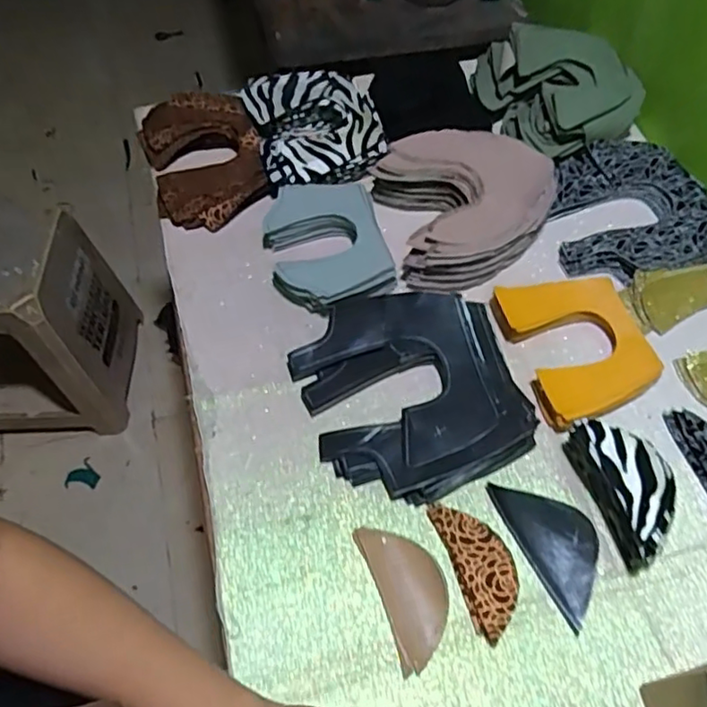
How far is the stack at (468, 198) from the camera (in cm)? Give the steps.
Edge pixels: (372, 194), (556, 194)
Actual size ≈ 20.2 cm
Size in pixels = 556 − 372 = 184 px
Focal length ≈ 620 px
Depth = focal length × actual size ÷ size in pixels = 620 × 20.2 ÷ 184 = 68.1 cm
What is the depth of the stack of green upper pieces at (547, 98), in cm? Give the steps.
Edge pixels: (471, 88), (644, 88)
Actual size ≈ 21.4 cm
Size in pixels = 644 − 471 = 173 px
Depth = focal length × actual size ÷ size in pixels = 620 × 21.4 ÷ 173 = 76.7 cm
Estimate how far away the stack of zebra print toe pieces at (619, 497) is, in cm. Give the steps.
Edge pixels: (578, 423), (653, 561)
Actual size ≈ 13.4 cm
Size in pixels = √((653 − 578)² + (561 − 423)²) = 157 px
Depth = focal length × actual size ÷ size in pixels = 620 × 13.4 ÷ 157 = 52.9 cm
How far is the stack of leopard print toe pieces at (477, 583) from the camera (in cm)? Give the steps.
Edge pixels: (434, 504), (494, 646)
Actual size ≈ 12.9 cm
Size in pixels = √((494 − 434)² + (646 − 504)²) = 154 px
Depth = focal length × actual size ÷ size in pixels = 620 × 12.9 ÷ 154 = 51.9 cm
